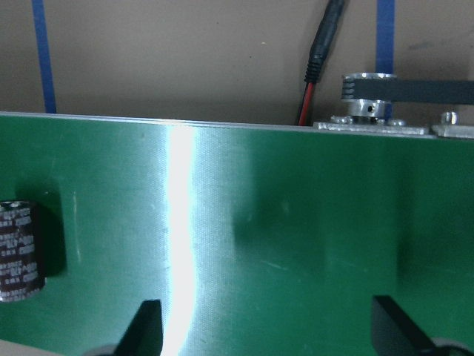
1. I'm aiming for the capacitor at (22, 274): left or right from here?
left
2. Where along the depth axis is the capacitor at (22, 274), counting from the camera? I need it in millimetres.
193
